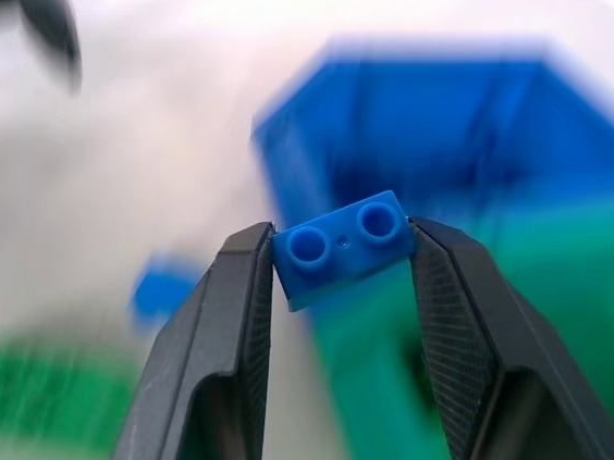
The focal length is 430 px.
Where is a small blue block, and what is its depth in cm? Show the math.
Location: (365, 236)
Endpoints: (279, 275), (403, 214)
Size in pixels = sqrt((403 - 279)**2 + (275 - 214)**2) = 138 px
Actual size ~ 3.1 cm
Distance from the camera = focal length * actual size / size in pixels = 430 * 3.1 / 138 = 9.7 cm
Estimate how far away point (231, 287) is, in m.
0.070
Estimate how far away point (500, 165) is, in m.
0.268
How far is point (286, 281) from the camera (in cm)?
9.3
